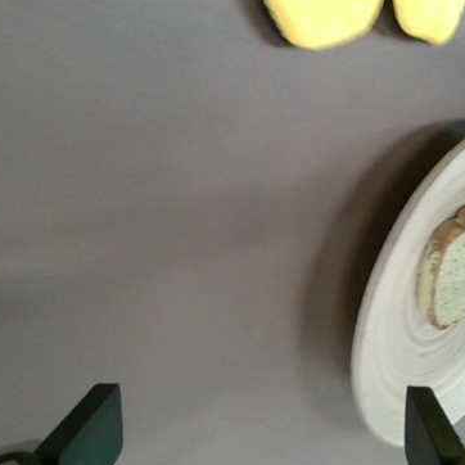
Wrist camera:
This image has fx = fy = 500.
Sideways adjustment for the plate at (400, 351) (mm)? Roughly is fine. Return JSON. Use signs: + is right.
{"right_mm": 100}
